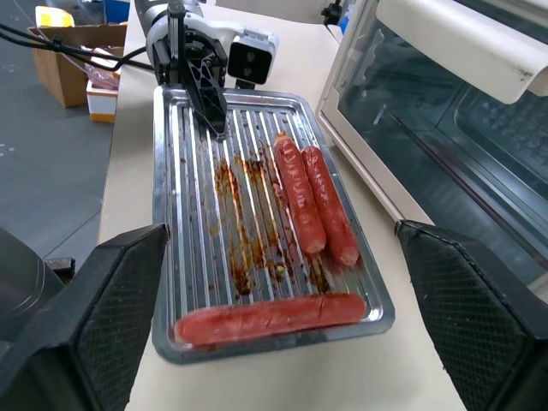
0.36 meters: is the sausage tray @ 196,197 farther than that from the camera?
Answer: no
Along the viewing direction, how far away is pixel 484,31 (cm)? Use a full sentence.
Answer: Measured from the camera, pixel 484,31 is 20.8 centimeters away.
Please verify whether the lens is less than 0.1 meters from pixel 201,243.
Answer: no
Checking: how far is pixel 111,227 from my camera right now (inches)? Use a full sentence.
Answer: Pixel 111,227 is at a depth of 9.5 inches.
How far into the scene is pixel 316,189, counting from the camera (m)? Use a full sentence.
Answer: Pixel 316,189 is at a depth of 0.270 meters.
